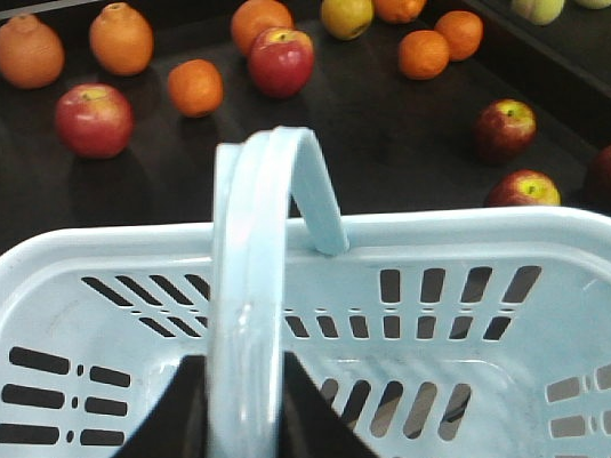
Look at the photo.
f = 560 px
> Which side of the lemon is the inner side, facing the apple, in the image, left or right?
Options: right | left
left
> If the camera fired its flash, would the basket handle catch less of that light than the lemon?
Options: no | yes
no
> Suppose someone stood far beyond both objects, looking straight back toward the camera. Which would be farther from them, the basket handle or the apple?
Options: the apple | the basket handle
the basket handle
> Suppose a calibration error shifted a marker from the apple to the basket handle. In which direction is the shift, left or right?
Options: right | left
right
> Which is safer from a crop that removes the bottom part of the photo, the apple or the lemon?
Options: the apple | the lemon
the lemon
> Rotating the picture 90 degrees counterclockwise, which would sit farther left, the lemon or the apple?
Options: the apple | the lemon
the lemon
